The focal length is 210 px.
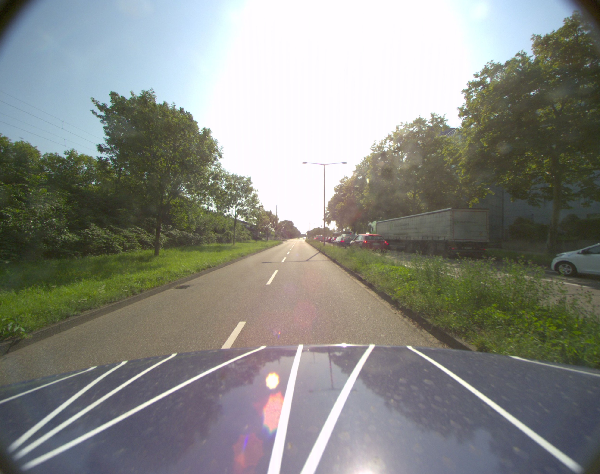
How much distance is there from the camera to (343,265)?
983cm

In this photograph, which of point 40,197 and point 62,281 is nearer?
point 62,281

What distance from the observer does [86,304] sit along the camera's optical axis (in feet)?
14.7

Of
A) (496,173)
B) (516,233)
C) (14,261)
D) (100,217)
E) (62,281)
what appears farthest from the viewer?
(516,233)

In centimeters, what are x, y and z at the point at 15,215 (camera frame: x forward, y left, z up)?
(942, 1277, 105)

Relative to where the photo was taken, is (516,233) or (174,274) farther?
(516,233)

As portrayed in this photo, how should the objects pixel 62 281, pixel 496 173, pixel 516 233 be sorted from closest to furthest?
pixel 62 281 < pixel 496 173 < pixel 516 233

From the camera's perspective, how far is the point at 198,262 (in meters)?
11.9

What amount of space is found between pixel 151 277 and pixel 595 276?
50.0 feet

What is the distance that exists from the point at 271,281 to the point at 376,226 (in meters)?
23.1

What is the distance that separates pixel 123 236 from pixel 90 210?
4.46m

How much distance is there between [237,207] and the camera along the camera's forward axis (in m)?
27.6

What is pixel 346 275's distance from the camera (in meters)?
8.73

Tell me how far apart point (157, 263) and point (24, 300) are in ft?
20.8

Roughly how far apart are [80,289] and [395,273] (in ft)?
29.2

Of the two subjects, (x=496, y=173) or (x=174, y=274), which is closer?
(x=174, y=274)

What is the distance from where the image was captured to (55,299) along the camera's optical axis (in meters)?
4.81

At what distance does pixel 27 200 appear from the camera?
10.3 m

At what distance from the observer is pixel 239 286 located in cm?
727

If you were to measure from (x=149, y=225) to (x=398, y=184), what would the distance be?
24939 millimetres

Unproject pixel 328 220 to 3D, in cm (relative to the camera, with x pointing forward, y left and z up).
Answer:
(7494, -956, 668)

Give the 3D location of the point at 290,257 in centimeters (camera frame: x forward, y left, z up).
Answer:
(1615, 85, -143)

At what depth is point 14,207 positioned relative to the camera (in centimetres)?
930
